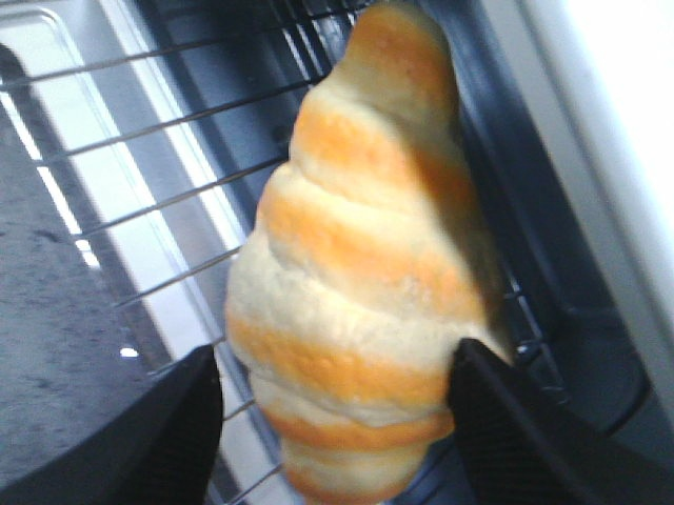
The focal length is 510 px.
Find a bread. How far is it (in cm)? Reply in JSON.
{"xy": [363, 273], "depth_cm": 11.2}
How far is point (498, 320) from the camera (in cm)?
12.3
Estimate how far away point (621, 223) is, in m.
0.087
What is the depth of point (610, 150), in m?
0.083
